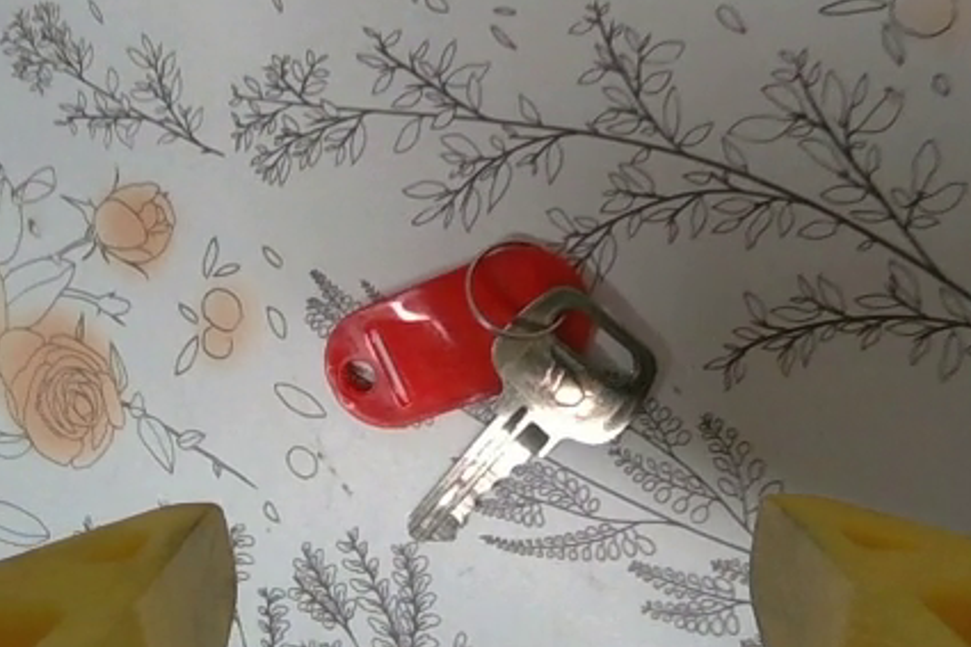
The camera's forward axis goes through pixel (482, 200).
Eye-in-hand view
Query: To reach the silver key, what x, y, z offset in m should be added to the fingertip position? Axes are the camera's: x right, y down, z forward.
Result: [0.011, -0.004, 0.053]
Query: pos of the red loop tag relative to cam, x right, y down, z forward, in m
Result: [-0.013, 0.027, 0.153]
